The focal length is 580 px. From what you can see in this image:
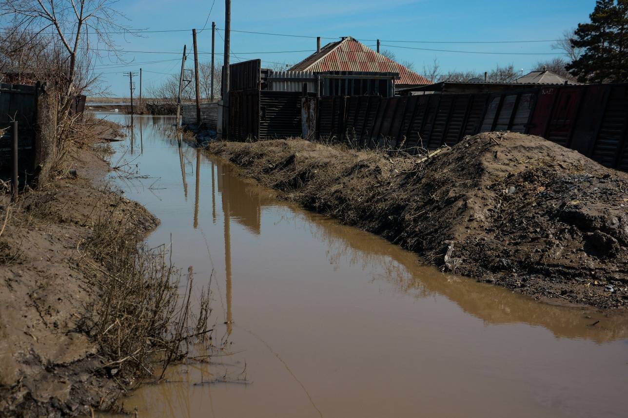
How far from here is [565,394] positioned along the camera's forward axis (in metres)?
4.57

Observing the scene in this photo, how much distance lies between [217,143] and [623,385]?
966 inches

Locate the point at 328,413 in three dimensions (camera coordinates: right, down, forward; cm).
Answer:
(11, 152, 429)

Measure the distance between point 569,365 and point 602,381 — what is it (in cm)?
33

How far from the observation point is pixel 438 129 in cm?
1542

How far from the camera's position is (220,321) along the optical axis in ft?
19.4

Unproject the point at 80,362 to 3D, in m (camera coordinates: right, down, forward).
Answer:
(-1.71, 1.12, 4.21)

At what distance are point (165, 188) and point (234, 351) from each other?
10479 millimetres

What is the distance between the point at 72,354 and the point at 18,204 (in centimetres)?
321

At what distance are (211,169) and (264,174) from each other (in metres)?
3.37

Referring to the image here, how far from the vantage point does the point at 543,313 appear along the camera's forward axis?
6293 millimetres

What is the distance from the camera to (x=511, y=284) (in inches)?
278

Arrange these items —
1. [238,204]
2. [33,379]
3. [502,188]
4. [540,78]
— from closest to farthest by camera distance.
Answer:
[33,379], [502,188], [238,204], [540,78]

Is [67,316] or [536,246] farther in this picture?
[536,246]

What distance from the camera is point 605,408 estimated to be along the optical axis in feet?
14.3

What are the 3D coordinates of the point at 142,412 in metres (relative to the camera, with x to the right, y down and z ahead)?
(-1.24, 1.47, 4.17)

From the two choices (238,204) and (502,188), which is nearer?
(502,188)

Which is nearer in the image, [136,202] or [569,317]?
[569,317]

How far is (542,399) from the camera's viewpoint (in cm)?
447

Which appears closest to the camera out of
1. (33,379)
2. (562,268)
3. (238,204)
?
(33,379)

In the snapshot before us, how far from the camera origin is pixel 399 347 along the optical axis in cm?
542

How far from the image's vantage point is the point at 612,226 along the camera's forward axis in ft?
24.0

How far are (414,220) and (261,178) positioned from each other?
26.7ft
